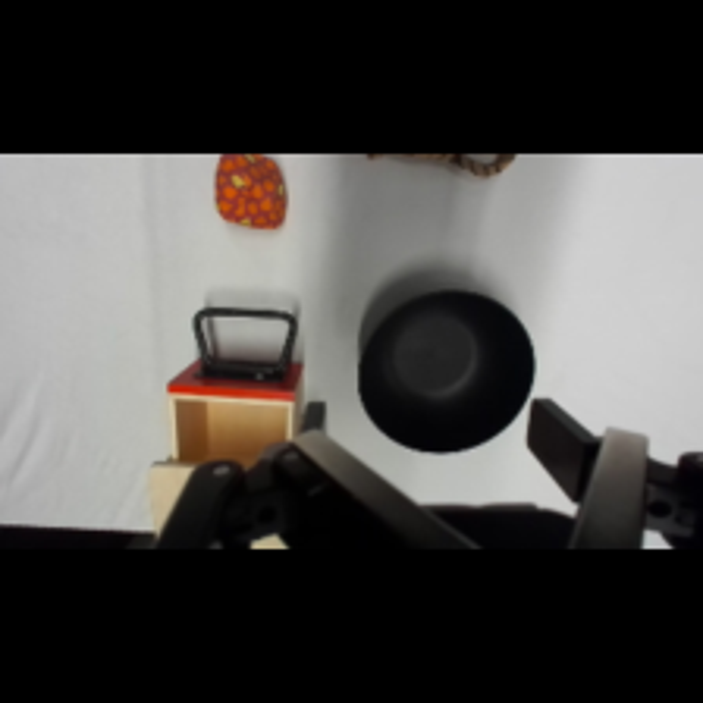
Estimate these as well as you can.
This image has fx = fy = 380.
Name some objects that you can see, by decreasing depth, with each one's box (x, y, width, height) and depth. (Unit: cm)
wooden drawer box: [169, 361, 132, 107], 44.5 cm
black bowl: [358, 292, 179, 160], 43.4 cm
orange patterned bean bag: [217, 154, 72, 75], 32.4 cm

